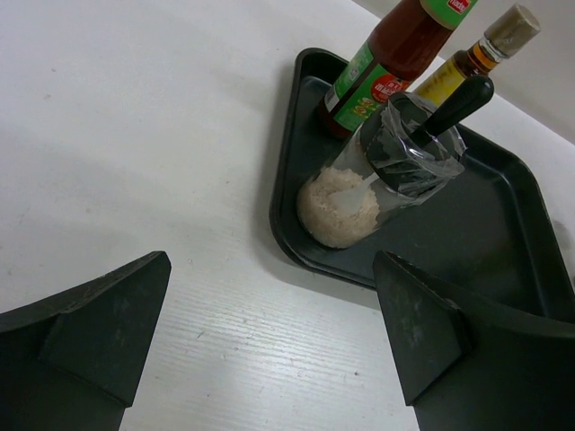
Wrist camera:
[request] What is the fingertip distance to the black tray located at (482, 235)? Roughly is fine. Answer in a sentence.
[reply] The fingertips are 314 mm from the black tray.
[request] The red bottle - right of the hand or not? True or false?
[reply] true
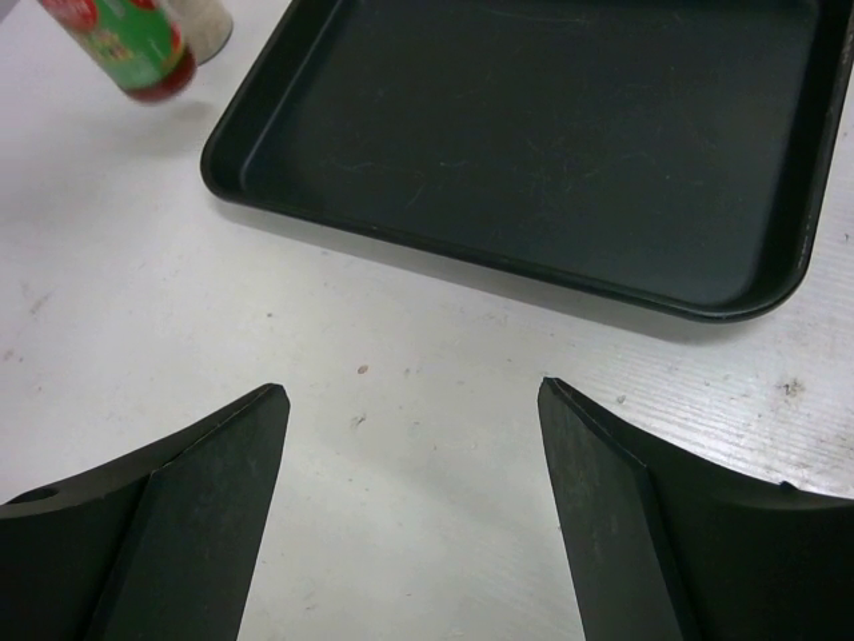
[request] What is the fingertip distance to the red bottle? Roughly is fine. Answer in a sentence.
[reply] The fingertips are 293 mm from the red bottle.
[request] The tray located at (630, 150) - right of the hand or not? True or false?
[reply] true
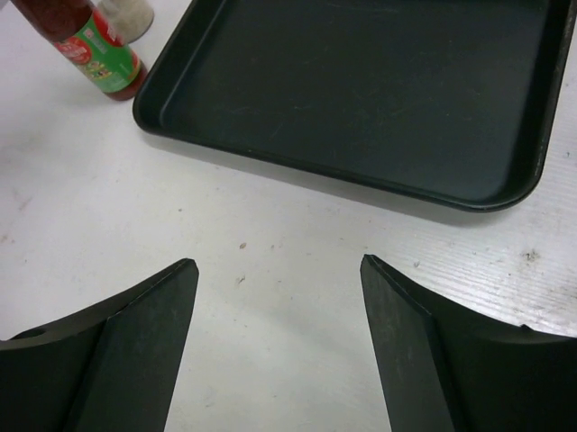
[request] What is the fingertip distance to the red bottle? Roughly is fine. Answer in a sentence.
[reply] The fingertips are 294 mm from the red bottle.
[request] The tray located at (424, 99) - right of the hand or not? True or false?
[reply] true
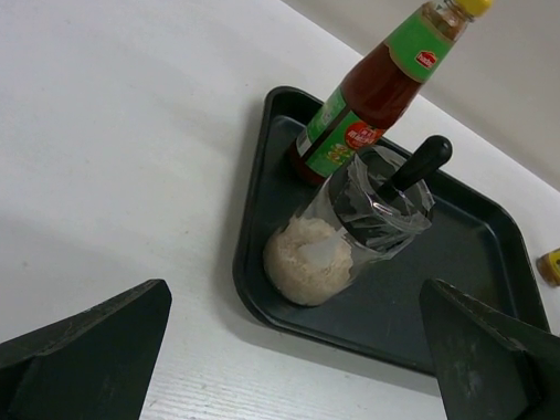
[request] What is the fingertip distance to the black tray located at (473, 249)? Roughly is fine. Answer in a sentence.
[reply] The fingertips are 380 mm from the black tray.
